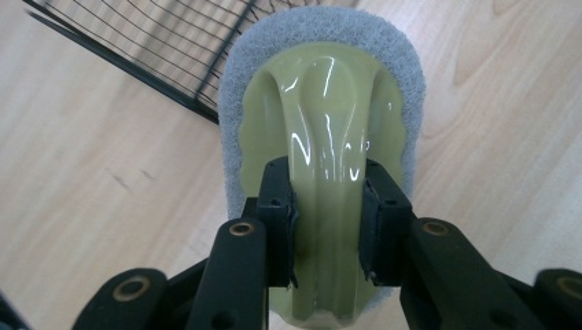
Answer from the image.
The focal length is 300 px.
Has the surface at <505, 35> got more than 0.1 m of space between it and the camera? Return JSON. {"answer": true}
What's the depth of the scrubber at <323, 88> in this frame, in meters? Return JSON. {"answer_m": 0.086}
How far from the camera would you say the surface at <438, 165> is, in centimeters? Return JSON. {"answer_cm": 20.0}
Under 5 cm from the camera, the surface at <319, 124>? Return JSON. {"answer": false}
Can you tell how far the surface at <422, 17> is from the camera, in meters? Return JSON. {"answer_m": 0.216}
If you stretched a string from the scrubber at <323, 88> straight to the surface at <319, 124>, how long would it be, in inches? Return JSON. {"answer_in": 0.4}
